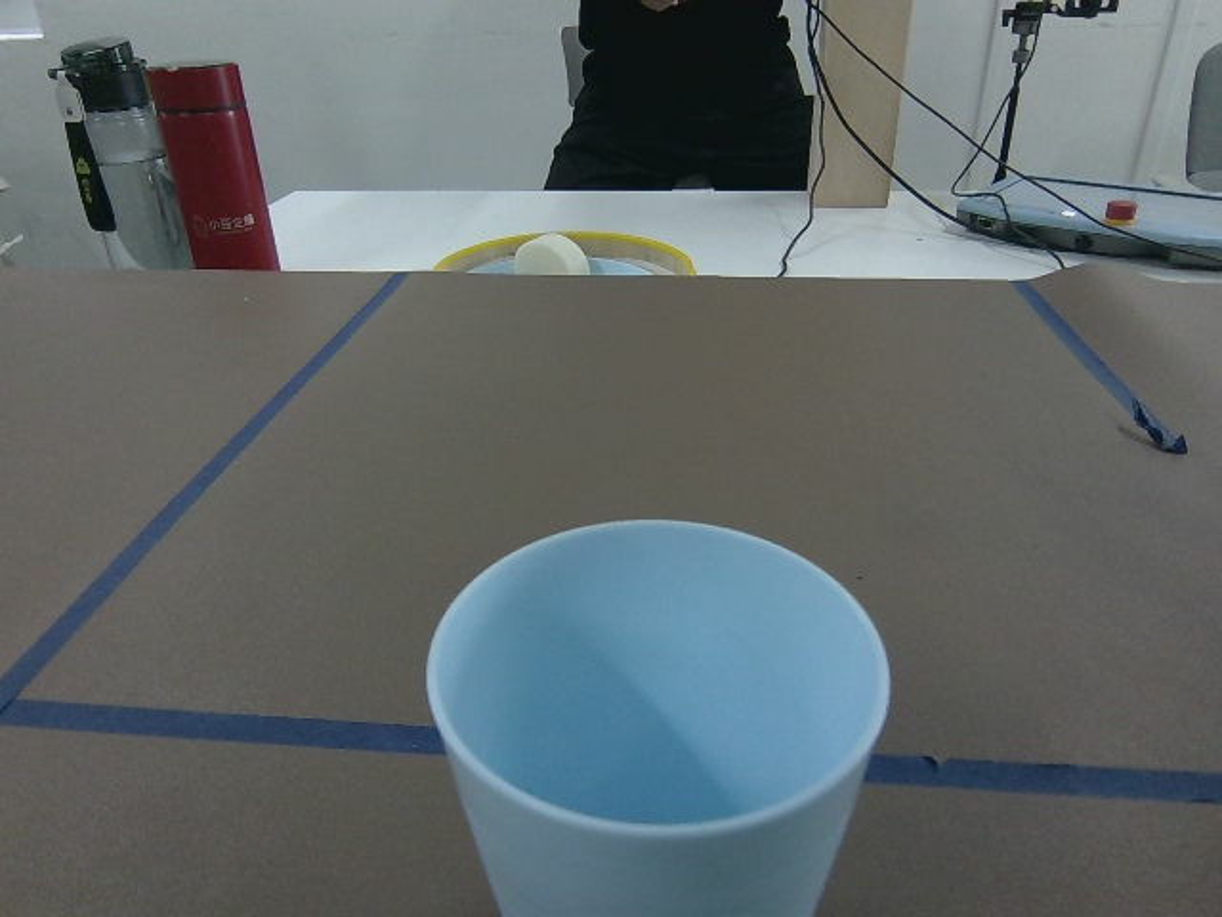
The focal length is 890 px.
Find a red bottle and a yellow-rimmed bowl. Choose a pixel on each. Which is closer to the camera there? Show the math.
Red bottle: pixel (210, 169), depth ≈ 65.2 cm
Yellow-rimmed bowl: pixel (638, 251), depth ≈ 79.0 cm
Depths: 65.2 < 79.0
Closer: red bottle
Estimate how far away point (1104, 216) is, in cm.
93.4
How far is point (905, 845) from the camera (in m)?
0.215
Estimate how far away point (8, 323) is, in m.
0.544
